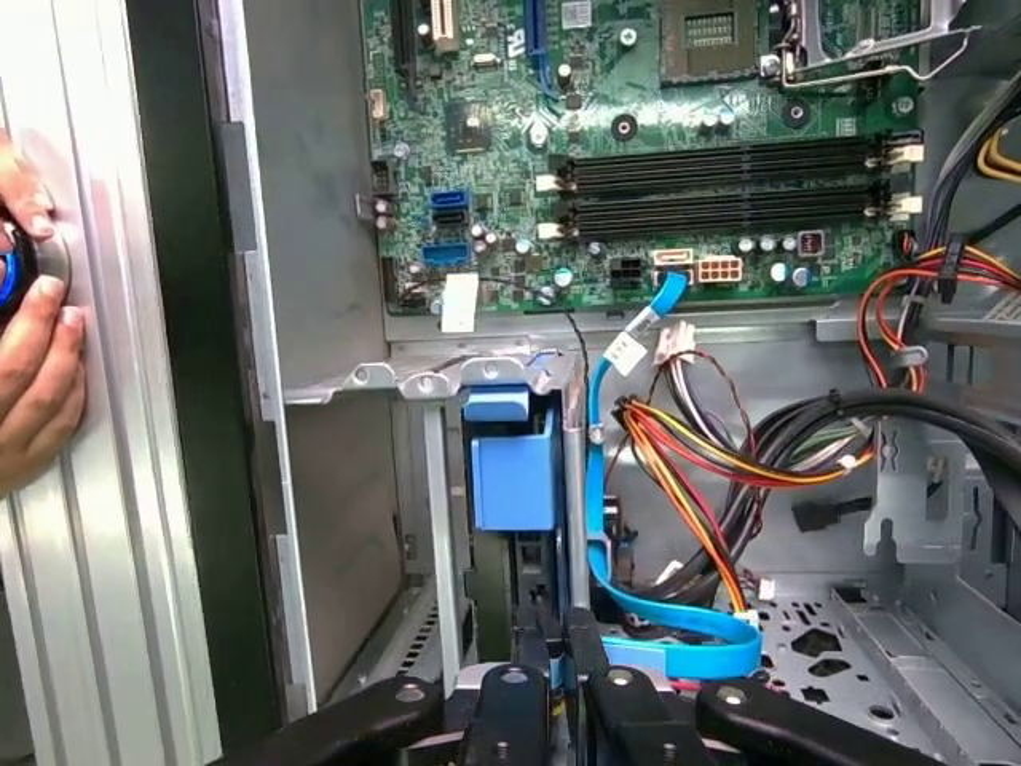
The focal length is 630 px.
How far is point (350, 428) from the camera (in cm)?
27.8
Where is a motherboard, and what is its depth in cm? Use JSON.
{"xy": [576, 150], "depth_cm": 29.2}
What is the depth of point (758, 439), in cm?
27.2
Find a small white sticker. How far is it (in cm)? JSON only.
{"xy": [463, 286], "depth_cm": 25.1}
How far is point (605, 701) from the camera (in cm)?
10.4
